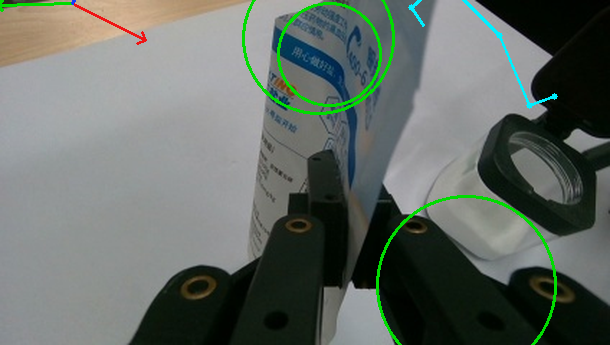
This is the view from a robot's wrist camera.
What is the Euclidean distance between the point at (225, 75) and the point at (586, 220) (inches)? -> 11.2
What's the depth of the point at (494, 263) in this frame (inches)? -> 9.9
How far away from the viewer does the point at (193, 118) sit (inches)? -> 9.8
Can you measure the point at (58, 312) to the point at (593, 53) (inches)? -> 13.8
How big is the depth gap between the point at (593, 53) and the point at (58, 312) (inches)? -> 1.6
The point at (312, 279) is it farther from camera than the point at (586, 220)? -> No
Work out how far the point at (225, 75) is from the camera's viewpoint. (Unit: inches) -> 11.1
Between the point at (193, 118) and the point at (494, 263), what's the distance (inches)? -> 10.6
